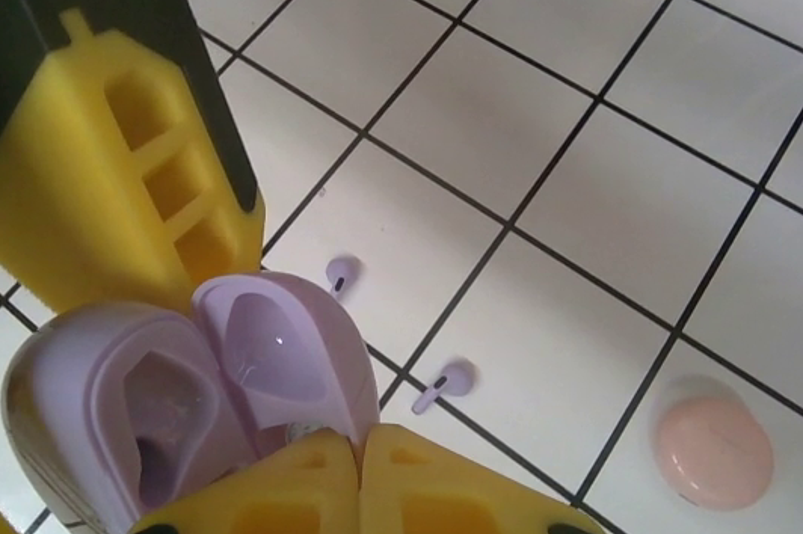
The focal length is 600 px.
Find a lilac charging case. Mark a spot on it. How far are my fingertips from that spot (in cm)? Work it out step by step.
Where the fingertips would meet: pixel (359, 463), depth ~ 9.3 cm
Lilac charging case: pixel (138, 403), depth ~ 7.7 cm
Forward = object depth - fingertip depth = 7.7 - 9.3 = -1.6 cm
Right of the fingertips ~ -2.9 cm
Down from the fingertips ~ -1.4 cm
Straight-line distance = sqrt(forward**2 + right**2 + down**2) = sqrt((-1.6)**2 + (-2.9)**2 + (-1.4)**2) = 3.6 cm
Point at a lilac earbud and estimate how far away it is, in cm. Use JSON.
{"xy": [456, 380], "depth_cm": 29.7}
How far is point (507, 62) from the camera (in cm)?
36.4
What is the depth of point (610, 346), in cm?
30.2
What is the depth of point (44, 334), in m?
0.076
